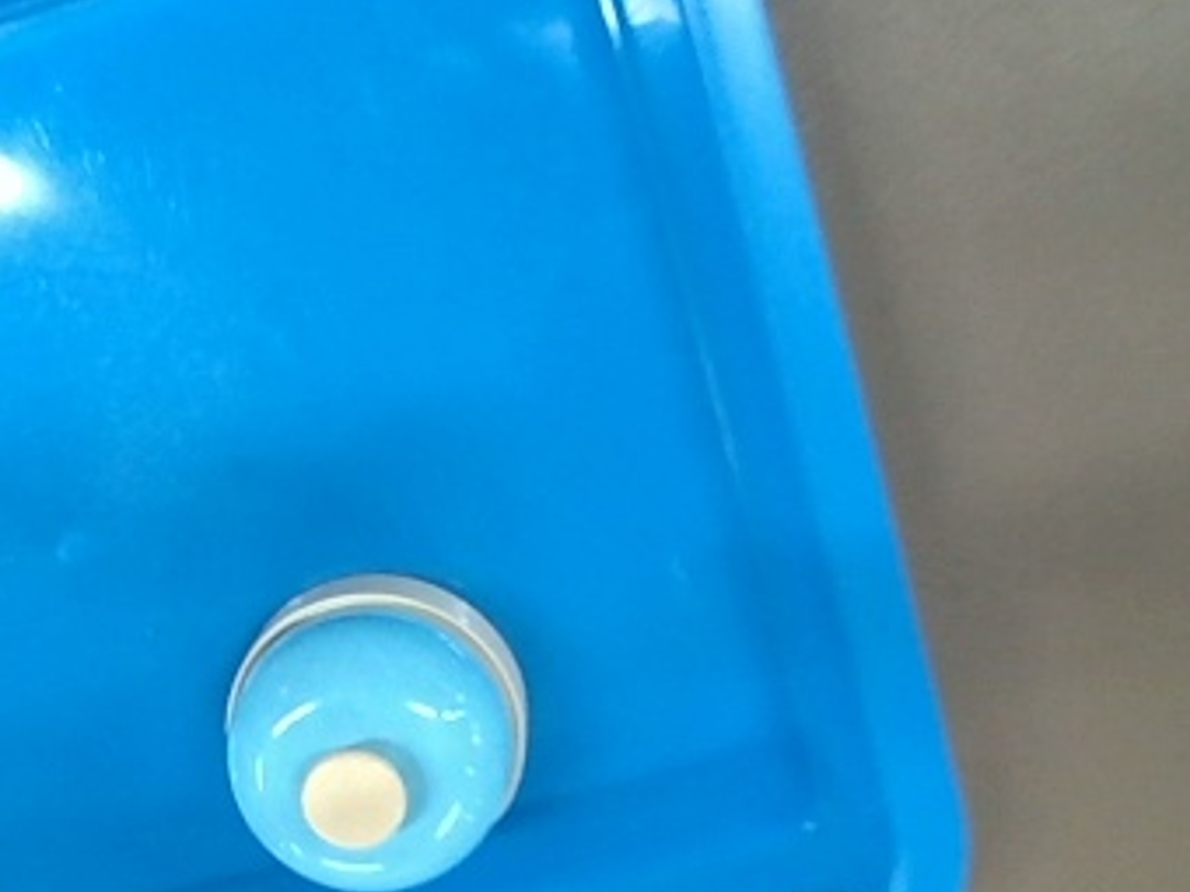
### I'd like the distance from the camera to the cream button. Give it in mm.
Approximately 257 millimeters.

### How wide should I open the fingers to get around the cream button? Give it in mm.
Somewhere near 20 millimeters.

